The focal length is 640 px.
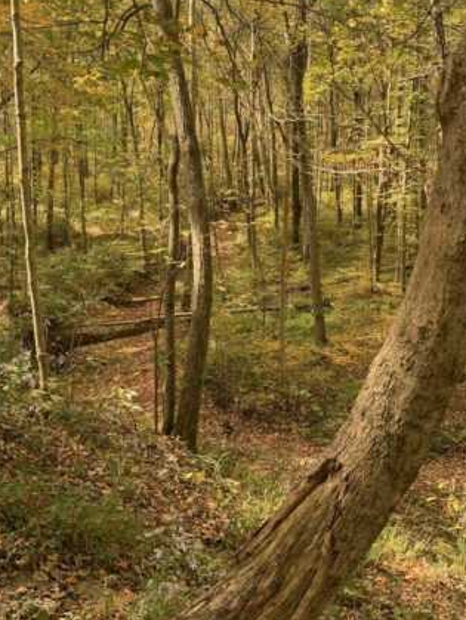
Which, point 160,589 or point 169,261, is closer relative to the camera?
point 160,589

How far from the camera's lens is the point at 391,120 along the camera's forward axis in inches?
567

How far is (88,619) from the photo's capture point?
3.88m

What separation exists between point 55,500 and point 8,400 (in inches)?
74.8

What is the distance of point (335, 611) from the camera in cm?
440

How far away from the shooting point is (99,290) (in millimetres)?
16324

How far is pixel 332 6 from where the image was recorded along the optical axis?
15180 millimetres

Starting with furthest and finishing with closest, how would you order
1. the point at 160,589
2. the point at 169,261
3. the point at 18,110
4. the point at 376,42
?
the point at 376,42 → the point at 169,261 → the point at 18,110 → the point at 160,589

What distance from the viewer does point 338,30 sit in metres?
11.2

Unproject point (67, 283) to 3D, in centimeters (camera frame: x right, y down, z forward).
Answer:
(-350, -58, 1366)

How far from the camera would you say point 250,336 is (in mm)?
14456

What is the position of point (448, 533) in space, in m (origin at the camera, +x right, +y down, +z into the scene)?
(2.31, 2.37, 7.02)

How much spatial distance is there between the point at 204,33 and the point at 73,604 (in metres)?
3.54

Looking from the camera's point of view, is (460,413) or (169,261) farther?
(460,413)

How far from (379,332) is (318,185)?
510 inches

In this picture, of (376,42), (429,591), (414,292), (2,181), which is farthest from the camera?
(2,181)

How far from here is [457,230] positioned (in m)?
1.91

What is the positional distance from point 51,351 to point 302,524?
11493 millimetres

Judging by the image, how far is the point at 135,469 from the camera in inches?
262

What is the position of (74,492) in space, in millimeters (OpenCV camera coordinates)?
(-1256, 1435, 5248)

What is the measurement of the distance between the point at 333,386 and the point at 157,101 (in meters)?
6.05

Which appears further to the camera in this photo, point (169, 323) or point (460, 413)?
point (460, 413)

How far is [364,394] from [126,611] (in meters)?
2.69
